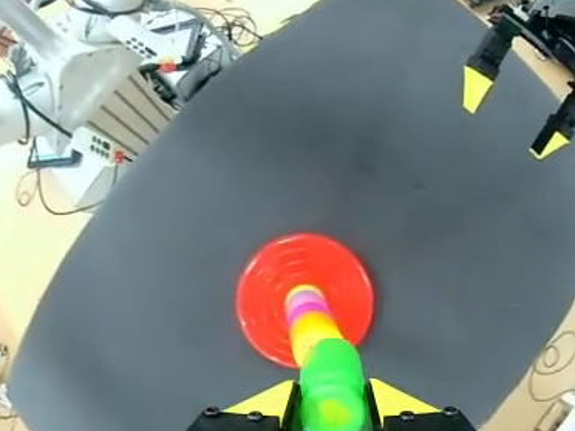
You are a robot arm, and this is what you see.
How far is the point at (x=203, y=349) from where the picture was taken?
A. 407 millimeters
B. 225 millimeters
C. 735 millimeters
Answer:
A
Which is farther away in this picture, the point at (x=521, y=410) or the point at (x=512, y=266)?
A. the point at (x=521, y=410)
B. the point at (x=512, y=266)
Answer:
A
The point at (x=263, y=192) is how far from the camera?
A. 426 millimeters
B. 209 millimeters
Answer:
A
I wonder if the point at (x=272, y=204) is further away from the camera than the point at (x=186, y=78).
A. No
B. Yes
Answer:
A
